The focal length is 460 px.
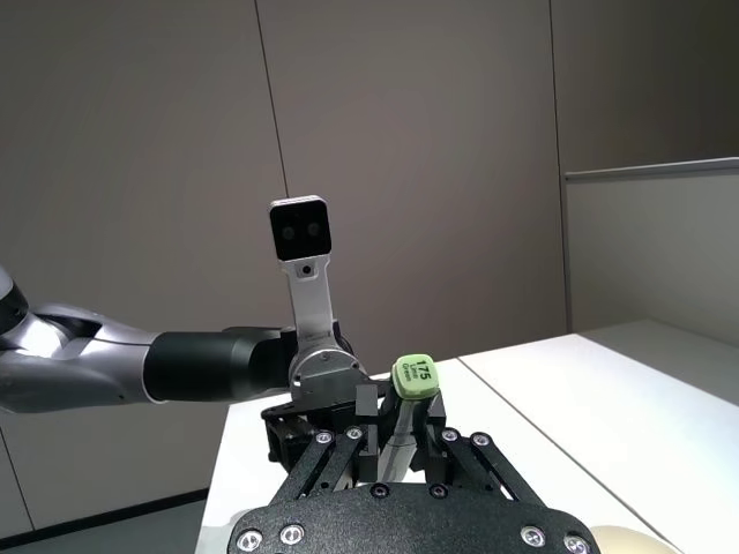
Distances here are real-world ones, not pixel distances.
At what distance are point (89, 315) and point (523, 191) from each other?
1.58m

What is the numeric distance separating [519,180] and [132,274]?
1.43 m

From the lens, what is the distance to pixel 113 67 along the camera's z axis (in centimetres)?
136.9

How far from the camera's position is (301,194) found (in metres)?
1.56

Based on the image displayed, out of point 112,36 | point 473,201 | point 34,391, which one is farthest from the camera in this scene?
point 473,201

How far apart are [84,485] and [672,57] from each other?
2697 millimetres

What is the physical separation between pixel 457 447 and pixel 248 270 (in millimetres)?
1518

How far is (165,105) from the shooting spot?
1.42 meters

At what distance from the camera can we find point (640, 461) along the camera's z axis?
60.3 centimetres

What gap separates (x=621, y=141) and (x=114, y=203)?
188.3 cm

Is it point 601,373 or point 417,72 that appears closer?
point 601,373

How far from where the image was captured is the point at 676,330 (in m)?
1.01

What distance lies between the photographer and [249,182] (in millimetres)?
1524

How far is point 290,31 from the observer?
57.01 inches

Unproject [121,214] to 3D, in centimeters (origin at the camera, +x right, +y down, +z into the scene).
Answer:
(-81.0, -20.9, 146.1)

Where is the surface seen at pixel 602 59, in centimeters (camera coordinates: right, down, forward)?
(87.3, -83.2, 170.4)

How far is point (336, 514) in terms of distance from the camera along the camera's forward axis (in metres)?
0.09

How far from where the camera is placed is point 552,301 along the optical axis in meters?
1.87

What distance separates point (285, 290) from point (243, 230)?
25.6cm

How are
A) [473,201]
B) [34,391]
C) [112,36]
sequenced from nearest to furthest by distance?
[34,391], [112,36], [473,201]

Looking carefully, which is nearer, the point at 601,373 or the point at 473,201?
the point at 601,373

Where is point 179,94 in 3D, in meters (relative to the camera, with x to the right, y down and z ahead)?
(-0.608, -0.584, 1.423)

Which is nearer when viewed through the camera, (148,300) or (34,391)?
(34,391)
